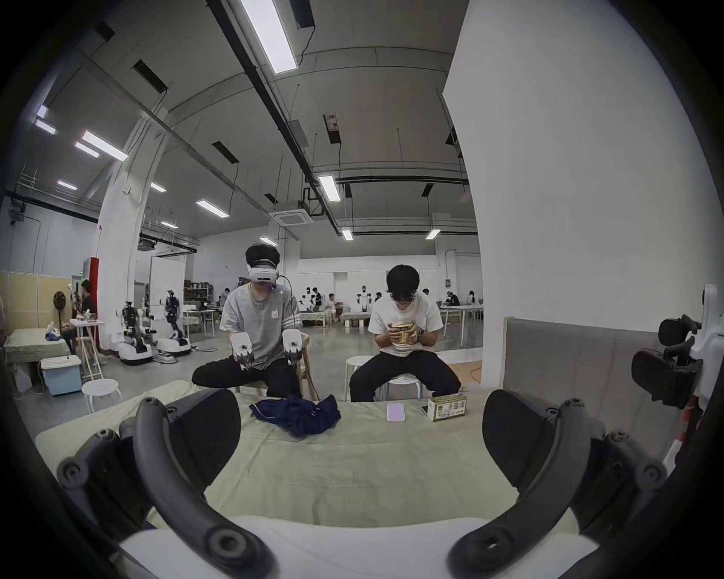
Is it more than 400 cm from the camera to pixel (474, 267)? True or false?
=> True
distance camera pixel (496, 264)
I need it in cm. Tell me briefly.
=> Pixel (496, 264) appears at a camera distance of 123.2 cm.
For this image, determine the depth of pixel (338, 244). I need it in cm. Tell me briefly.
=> From the lens, pixel (338, 244) is about 947.5 cm away.
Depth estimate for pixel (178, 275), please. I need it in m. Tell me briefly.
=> Pixel (178, 275) has a depth from the camera of 4.038 m.
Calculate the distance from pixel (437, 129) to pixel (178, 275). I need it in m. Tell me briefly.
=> Taking depth into account, pixel (437, 129) and pixel (178, 275) are 7.600 m apart.
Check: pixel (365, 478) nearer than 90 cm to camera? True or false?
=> True
